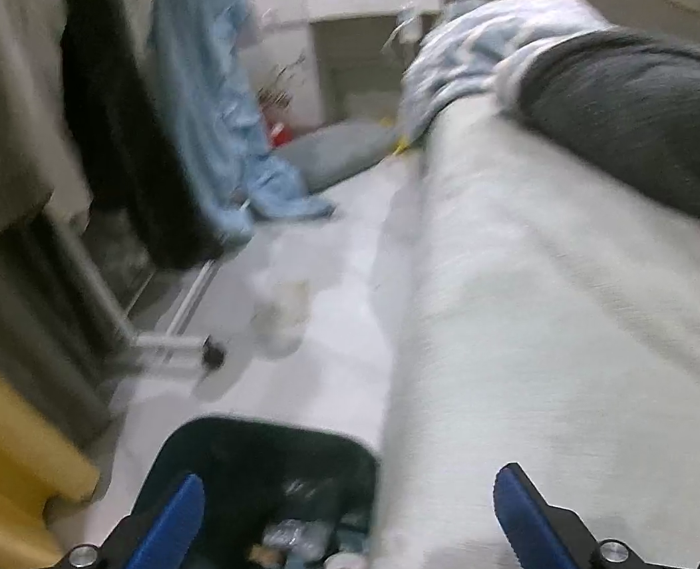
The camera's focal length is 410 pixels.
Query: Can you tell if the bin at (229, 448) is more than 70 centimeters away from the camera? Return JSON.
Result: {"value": false}
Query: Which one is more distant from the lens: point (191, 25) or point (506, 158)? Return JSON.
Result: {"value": "point (191, 25)"}
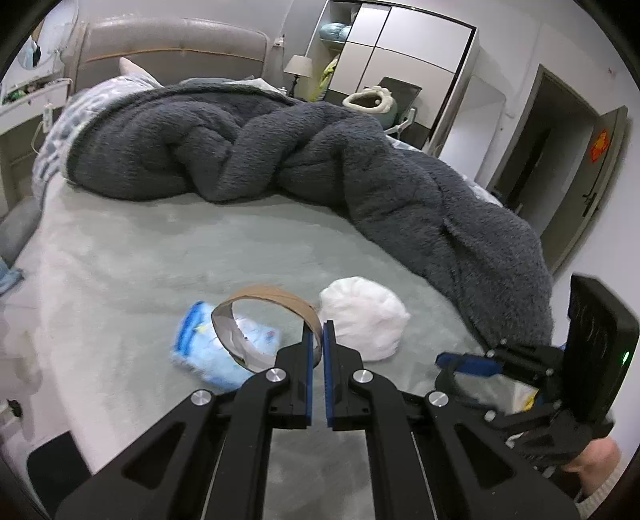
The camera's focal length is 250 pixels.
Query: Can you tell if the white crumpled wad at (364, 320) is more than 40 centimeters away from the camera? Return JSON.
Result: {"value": false}
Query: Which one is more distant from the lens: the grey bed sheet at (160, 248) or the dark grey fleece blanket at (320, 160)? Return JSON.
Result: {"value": "dark grey fleece blanket"}
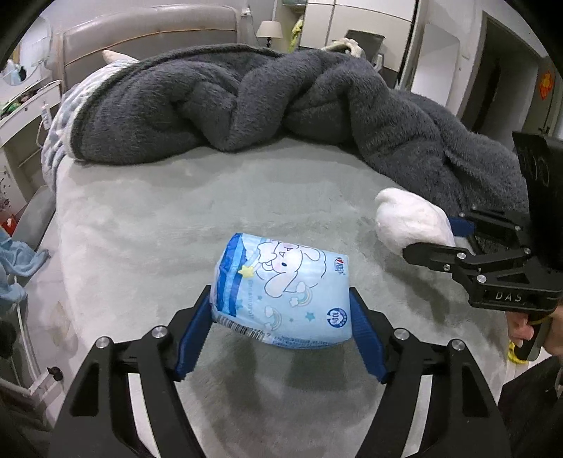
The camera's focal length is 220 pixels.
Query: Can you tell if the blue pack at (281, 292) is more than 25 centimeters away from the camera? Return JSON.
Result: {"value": false}
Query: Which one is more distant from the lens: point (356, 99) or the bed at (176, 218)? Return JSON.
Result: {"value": "point (356, 99)"}
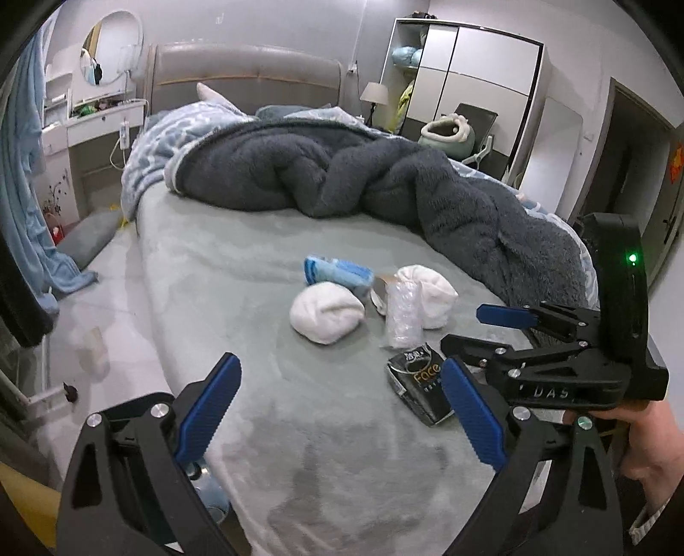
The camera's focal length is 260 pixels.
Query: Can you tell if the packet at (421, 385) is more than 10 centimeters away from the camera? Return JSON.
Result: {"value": true}
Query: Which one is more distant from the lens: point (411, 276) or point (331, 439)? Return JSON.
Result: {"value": "point (411, 276)"}
